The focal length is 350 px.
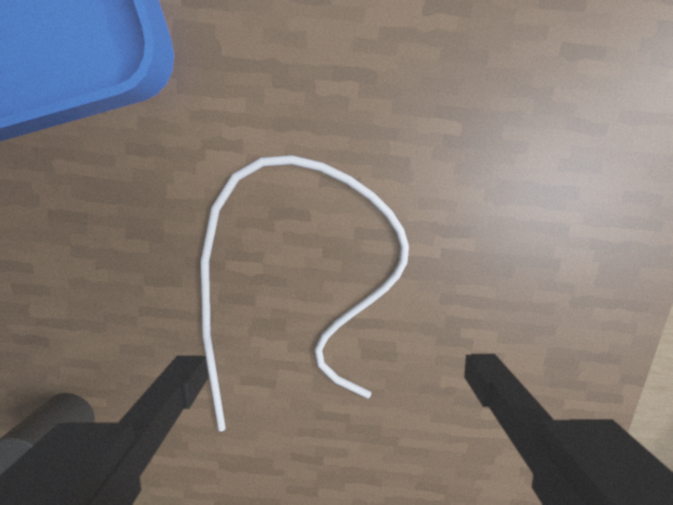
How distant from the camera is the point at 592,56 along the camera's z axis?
229 mm

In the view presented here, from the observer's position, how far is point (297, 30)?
230mm

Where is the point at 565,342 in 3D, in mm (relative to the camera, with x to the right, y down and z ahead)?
(179, 71, 276)

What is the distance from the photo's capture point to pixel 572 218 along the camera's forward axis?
254mm

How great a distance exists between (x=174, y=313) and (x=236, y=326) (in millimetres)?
50

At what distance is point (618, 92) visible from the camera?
0.765ft

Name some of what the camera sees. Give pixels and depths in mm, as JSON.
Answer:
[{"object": "cylinder", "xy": [41, 425], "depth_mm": 265}]

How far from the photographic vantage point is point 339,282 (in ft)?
0.886

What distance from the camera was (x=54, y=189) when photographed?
25.9 cm

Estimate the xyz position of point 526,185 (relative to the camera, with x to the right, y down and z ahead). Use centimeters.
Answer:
(13.4, -4.7, 24.9)

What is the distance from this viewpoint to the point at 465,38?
0.228 m

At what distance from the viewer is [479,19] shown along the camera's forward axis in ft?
0.740

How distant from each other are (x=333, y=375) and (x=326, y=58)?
0.232m

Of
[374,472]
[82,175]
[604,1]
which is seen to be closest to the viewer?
[604,1]

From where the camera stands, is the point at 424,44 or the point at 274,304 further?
the point at 274,304

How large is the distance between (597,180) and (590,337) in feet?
0.393

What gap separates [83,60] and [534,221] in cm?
32.9

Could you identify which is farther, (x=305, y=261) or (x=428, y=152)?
(x=305, y=261)
